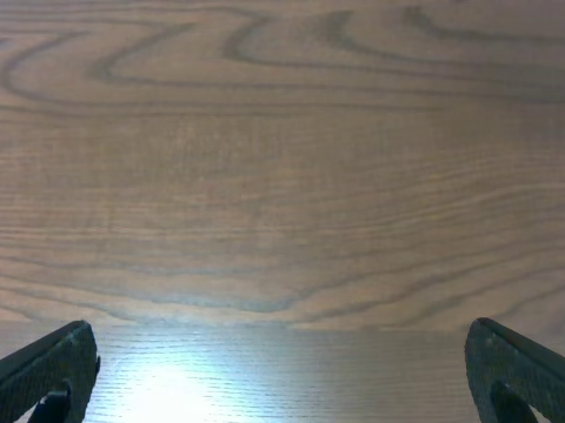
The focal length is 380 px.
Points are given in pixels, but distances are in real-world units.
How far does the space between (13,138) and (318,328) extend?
35.3 centimetres

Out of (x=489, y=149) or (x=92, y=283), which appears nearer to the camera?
(x=489, y=149)

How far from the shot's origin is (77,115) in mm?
372

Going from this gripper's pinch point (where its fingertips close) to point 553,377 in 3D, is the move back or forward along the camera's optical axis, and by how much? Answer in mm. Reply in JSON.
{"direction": "back", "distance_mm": 28}

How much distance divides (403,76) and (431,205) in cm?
11.7

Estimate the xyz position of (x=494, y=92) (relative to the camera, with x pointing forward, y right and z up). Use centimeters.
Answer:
(33.3, 18.5, 10.4)

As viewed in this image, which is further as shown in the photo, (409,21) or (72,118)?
(72,118)

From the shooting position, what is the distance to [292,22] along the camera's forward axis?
0.356m

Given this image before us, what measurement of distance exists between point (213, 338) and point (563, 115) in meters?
0.359

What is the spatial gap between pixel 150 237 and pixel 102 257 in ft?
0.165

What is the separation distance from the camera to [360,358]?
0.327m

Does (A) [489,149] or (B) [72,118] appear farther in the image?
(B) [72,118]

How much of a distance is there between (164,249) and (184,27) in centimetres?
21.6

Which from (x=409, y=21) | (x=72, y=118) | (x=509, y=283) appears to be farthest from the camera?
(x=72, y=118)

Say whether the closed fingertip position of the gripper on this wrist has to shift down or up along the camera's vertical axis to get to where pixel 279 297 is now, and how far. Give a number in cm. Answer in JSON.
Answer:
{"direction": "down", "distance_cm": 4.2}

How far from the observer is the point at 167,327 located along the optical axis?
34.6cm

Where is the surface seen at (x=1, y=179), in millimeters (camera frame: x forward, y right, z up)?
(375, -282, 33)

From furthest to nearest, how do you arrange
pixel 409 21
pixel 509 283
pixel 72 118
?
pixel 72 118, pixel 409 21, pixel 509 283

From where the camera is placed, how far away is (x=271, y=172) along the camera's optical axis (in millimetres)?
348

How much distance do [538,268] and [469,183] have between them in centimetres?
8.9

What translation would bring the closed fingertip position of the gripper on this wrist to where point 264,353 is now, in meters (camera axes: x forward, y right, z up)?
(0.240, -0.014, -0.090)

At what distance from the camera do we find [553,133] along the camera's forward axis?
0.326 meters

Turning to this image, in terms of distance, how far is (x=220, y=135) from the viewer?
0.355m

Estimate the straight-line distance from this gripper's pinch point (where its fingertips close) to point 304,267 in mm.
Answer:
244

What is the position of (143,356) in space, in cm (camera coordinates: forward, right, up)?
(34.6, -12.8, -13.3)

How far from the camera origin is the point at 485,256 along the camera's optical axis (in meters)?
0.324

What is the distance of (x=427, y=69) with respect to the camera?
340mm
